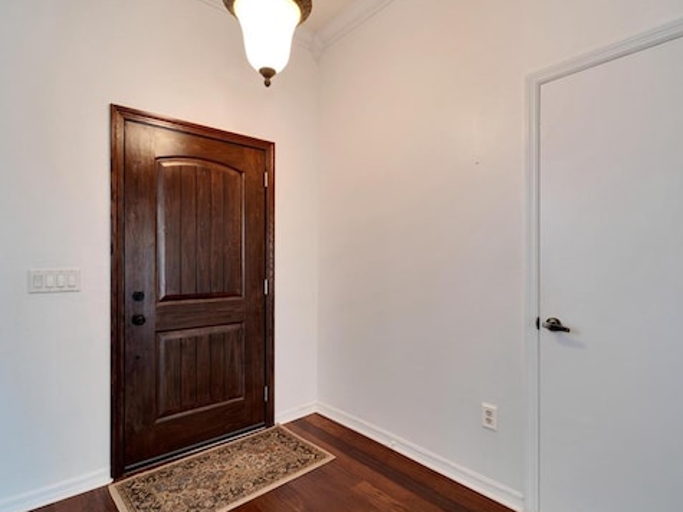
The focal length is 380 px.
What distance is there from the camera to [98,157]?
7.04 ft

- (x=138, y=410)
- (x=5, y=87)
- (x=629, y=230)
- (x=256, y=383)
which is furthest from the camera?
(x=256, y=383)

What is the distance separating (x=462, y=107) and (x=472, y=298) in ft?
3.51

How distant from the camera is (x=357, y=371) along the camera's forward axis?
282 cm

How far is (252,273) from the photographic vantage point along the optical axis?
279 cm

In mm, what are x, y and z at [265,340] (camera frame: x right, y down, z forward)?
(-570, 626, 2868)

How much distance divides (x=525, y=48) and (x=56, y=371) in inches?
115

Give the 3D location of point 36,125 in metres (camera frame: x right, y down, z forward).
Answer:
(-1.57, -0.67, 1.97)

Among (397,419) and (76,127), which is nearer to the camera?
(76,127)

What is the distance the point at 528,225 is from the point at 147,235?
2.13 metres

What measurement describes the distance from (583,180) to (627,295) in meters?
0.52

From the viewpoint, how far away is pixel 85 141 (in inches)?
82.9

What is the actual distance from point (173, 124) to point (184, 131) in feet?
0.25

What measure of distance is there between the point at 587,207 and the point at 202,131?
7.38 ft

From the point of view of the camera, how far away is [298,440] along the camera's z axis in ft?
8.67

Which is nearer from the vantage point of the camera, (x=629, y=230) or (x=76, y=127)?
(x=629, y=230)

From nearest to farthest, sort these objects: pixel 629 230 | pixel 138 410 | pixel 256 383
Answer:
pixel 629 230, pixel 138 410, pixel 256 383

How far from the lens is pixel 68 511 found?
1.92m

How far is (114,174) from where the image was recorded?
7.15 feet

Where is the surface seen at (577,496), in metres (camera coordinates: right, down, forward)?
(1.05, 1.08, 1.72)

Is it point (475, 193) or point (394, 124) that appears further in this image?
point (394, 124)

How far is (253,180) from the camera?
277cm

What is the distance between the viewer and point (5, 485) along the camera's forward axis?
190 cm
